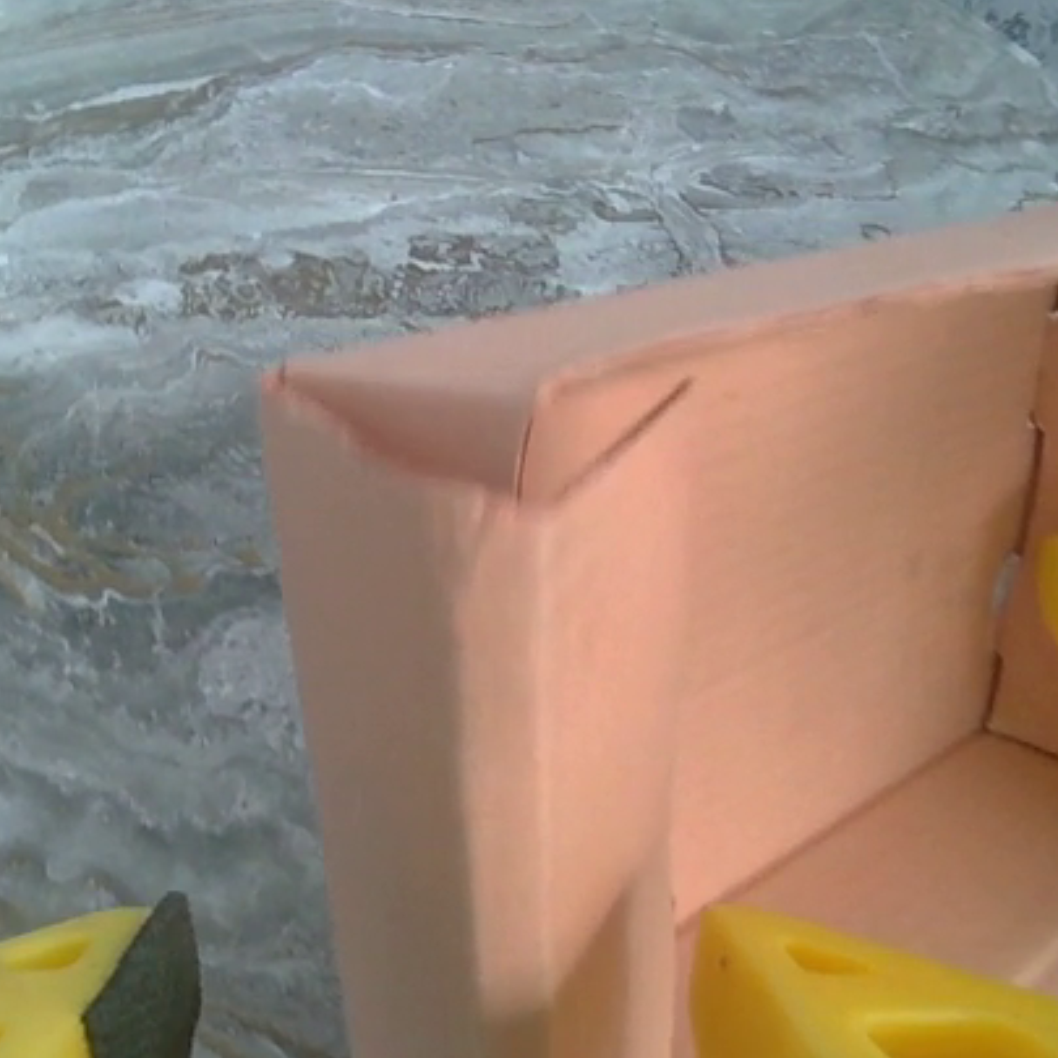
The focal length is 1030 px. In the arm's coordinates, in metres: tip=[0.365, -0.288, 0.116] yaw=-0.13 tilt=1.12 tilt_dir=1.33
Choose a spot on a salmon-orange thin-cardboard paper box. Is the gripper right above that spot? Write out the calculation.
Salmon-orange thin-cardboard paper box: pixel (800, 745)
Where the gripper would land: (434, 964)
Error right in the picture ≈ 0.070 m
Error up in the picture ≈ 0.051 m
Picture right, in the arm's axes = (cos(yaw), sin(yaw)) = (cos(-0.13), sin(-0.13)) = (0.992, -0.130)
Picture up, in the arm's axes = (-sin(yaw), cos(yaw)) = (0.130, 0.992)
Move = error right × picture right + error up × picture up = 0.070 × (0.992, -0.130) + 0.051 × (0.130, 0.992) = (0.076, 0.041) m
Target = tip + move = (0.365, -0.288) + (0.076, 0.041) = (0.441, -0.247) m
Distance to move = √(0.076² + 0.041²) = 0.086 m
Lined up (within 0.02 m)? 0.086 ≥ 0.02, so no
